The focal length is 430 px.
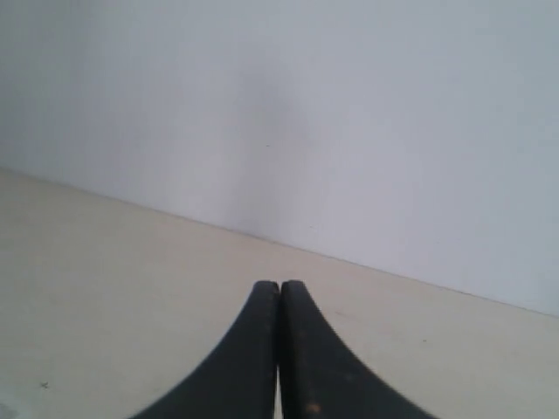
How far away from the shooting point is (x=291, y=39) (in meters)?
0.621

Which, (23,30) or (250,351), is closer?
(250,351)

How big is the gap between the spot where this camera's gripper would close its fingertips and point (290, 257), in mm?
585

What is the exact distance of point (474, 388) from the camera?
493mm

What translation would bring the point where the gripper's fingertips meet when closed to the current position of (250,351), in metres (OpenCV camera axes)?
(-0.005, -0.002, -0.039)

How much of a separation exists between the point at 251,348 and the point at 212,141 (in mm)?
649

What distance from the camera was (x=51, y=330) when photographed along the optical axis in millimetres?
489

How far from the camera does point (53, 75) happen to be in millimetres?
764

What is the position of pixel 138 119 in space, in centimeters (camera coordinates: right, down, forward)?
(-23.9, -12.6, 74.1)

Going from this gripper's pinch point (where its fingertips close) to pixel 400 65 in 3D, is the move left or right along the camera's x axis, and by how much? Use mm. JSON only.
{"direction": "right", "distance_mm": 167}

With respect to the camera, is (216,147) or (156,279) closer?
(156,279)

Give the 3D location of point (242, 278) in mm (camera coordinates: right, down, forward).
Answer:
(-52, 126, 629)

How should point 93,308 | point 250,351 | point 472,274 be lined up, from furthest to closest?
point 472,274, point 93,308, point 250,351

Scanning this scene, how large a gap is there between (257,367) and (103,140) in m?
0.777

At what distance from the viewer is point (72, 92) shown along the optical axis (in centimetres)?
76.3

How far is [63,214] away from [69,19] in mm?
324

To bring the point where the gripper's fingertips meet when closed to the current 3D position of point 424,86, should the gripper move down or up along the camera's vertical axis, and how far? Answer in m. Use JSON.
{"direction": "up", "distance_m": 0.175}

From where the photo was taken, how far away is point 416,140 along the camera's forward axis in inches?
24.21

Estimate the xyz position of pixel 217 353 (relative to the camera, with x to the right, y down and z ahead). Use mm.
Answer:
(-11, 30, 80)

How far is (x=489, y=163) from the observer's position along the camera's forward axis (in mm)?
596

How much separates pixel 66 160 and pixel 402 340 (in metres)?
0.664

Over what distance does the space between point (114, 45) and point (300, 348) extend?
73.5 cm

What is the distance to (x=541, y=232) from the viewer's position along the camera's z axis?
0.607 m

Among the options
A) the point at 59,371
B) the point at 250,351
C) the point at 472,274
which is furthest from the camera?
the point at 472,274

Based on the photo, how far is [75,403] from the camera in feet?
1.336

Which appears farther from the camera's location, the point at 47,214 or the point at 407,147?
the point at 47,214

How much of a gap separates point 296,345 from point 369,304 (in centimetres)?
56.0
